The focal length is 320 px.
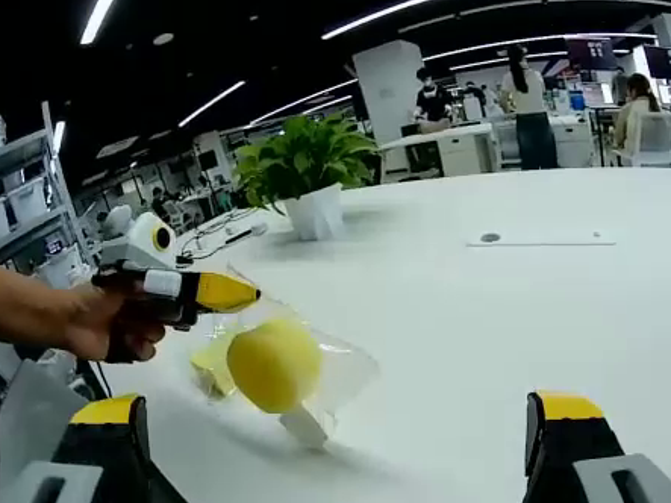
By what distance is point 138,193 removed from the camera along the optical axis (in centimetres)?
535.7

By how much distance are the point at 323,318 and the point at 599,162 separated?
3431 mm

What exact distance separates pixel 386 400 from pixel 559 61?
7.06 m

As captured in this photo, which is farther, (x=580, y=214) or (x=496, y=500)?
(x=580, y=214)

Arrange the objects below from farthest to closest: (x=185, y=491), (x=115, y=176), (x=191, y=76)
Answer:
(x=115, y=176) > (x=191, y=76) > (x=185, y=491)

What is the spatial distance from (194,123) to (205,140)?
413 millimetres

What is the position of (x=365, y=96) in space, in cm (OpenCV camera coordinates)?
(52.7, -272.9, 513.1)

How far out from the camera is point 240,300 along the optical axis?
246 mm

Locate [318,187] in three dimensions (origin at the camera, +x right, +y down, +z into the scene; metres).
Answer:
(-0.042, -0.161, 0.787)

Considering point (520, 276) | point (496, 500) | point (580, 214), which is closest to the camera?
point (496, 500)

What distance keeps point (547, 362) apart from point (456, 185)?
0.87 metres

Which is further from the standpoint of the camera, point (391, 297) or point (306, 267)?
point (306, 267)

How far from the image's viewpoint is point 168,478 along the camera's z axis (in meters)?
0.23

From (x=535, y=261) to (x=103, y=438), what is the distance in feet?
1.76

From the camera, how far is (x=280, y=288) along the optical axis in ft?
2.06

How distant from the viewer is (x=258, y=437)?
279 millimetres

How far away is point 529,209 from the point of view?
2.104 feet

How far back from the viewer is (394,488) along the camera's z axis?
19.3 cm

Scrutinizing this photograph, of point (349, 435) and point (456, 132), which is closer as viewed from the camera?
point (349, 435)

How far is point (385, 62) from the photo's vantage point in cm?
473.7

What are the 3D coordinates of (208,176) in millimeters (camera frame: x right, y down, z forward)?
(-2392, -1423, 5578)

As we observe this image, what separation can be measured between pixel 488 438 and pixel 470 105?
5398 mm

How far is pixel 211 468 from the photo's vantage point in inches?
9.66
